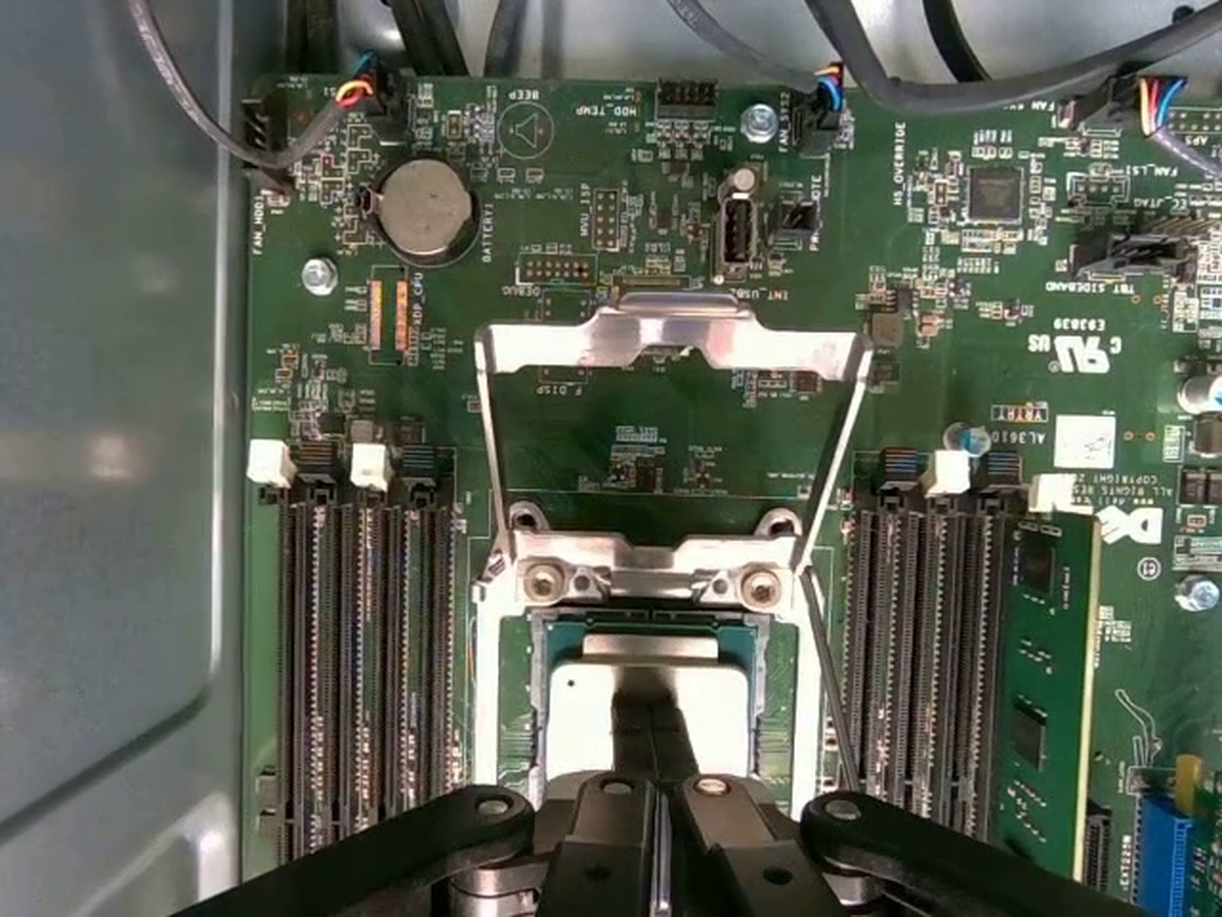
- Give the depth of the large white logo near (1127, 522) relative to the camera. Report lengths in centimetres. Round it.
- 17 cm
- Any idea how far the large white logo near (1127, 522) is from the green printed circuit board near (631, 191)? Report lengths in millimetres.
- 134 mm
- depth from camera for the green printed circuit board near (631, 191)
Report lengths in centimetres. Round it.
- 17 cm
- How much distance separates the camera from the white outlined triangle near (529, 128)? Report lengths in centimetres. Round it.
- 17 cm
